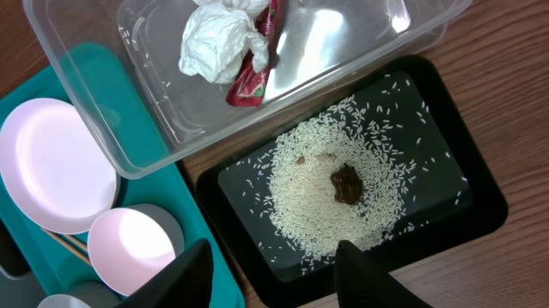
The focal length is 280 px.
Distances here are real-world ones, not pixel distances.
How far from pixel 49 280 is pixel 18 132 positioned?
0.762 feet

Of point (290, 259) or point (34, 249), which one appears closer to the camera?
point (290, 259)

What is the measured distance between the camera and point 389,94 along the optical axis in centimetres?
29.2

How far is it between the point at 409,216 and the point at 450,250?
6.1 centimetres

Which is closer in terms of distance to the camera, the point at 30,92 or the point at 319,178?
the point at 319,178

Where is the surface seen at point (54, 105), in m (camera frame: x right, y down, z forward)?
(-0.287, -0.064, 0.359)

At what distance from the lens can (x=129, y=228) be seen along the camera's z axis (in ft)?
1.207

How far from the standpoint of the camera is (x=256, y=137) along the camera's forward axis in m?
0.328

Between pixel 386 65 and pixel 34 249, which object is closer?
pixel 386 65

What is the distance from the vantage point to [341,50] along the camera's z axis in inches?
11.43

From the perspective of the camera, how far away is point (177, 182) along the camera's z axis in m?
0.359

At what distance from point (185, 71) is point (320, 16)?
0.522 feet

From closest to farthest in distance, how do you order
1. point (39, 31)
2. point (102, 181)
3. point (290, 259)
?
point (39, 31)
point (290, 259)
point (102, 181)

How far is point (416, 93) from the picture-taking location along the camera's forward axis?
286 mm

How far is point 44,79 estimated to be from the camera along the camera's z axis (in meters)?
0.361

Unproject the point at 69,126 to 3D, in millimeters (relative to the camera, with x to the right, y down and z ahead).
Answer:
(-275, -37, 369)

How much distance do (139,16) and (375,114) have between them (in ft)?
0.953

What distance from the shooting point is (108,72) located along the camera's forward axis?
34.1 centimetres

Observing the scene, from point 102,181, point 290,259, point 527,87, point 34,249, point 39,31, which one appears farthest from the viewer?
point 34,249

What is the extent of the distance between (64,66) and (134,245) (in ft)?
0.805

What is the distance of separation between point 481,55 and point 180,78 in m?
0.319

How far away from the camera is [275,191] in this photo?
1.101 feet

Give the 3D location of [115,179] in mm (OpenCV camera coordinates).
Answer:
(-204, 33, 356)
